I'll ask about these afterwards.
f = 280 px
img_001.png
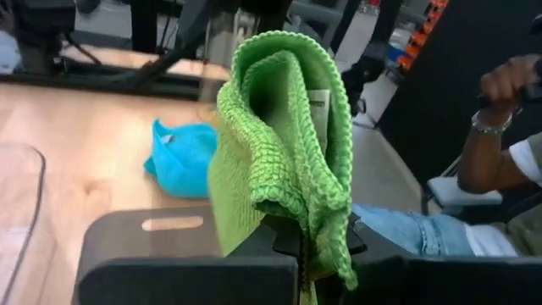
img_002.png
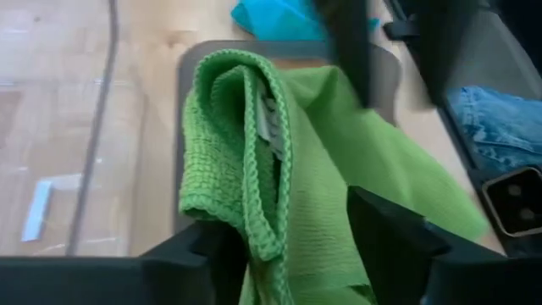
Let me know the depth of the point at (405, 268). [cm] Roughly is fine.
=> ~7 centimetres
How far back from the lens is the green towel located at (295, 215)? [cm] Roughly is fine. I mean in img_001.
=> ~8 centimetres
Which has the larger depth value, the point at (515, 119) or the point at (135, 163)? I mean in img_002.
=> the point at (515, 119)
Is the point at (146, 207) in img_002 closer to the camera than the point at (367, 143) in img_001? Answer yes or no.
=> yes
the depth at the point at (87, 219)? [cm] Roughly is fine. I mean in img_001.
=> ~31 centimetres
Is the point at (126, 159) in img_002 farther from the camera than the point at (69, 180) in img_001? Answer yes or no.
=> no
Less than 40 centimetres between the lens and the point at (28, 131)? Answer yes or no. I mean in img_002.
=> yes
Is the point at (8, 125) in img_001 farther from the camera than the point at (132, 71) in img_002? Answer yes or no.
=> yes
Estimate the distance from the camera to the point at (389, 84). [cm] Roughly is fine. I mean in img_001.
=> ~323 centimetres
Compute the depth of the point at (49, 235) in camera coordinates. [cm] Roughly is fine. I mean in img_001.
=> ~28 centimetres
